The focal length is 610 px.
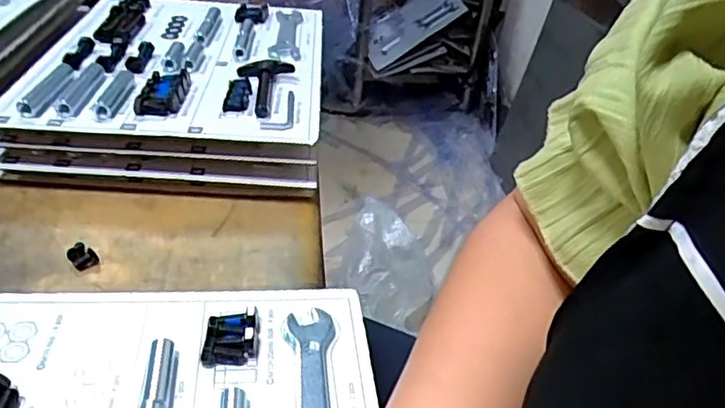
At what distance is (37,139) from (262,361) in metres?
0.287

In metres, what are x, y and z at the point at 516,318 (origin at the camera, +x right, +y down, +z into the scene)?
(0.079, 0.059, 0.313)

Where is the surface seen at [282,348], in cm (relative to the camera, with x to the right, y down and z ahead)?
(-5.4, 9.7, 41.3)

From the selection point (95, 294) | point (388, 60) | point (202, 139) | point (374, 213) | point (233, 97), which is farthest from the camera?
point (388, 60)

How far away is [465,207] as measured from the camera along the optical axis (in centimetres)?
195.6

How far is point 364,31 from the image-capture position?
2363 mm

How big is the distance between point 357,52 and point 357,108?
0.218m

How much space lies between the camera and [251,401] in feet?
1.228

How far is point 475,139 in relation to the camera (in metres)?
2.305

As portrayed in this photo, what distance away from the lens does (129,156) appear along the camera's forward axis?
533mm

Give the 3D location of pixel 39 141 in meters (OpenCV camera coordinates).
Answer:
(-0.274, -0.053, 0.520)

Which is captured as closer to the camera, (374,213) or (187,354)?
(187,354)

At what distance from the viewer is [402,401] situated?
0.299 metres

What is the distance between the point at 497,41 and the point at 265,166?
2002 mm

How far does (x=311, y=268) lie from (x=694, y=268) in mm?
328

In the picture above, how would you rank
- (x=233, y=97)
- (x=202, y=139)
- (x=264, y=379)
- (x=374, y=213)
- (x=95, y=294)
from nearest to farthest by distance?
(x=264, y=379), (x=95, y=294), (x=202, y=139), (x=233, y=97), (x=374, y=213)

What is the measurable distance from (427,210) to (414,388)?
1.630 m

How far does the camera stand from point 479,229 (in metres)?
0.375

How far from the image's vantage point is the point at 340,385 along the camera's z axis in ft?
1.287

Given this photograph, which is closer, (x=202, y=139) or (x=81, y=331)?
(x=81, y=331)

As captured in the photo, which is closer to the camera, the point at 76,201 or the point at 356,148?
the point at 76,201

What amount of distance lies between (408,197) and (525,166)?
5.433ft

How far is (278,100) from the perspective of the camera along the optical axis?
0.598 meters
